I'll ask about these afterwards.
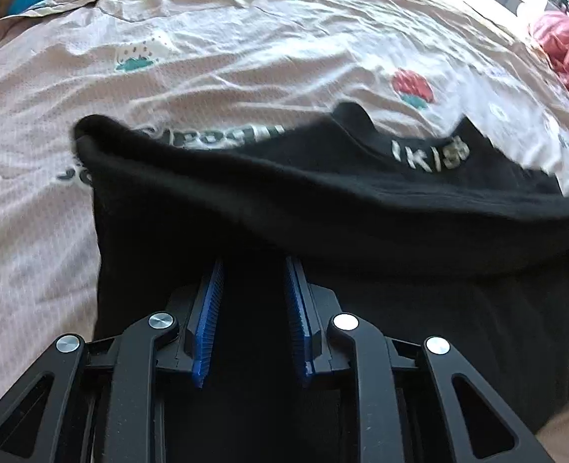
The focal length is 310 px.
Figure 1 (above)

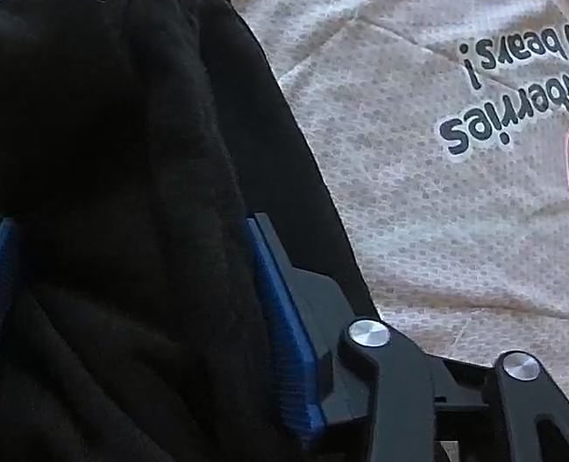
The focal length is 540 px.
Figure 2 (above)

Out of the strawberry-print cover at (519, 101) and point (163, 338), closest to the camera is point (163, 338).
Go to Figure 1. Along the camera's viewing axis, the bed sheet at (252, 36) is 0.285 m out.
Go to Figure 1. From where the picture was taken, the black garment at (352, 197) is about 0.123 m away.
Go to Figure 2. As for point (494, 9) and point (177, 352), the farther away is point (494, 9).
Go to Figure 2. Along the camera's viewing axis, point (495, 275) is 0.227 m out.
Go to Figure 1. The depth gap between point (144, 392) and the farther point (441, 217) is 0.095 m.
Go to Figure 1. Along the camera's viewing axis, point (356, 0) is 0.404 m out.
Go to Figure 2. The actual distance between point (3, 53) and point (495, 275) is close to 0.208 m.
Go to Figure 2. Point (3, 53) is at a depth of 0.104 m.
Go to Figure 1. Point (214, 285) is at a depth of 0.097 m.
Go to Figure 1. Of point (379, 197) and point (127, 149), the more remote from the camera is point (379, 197).
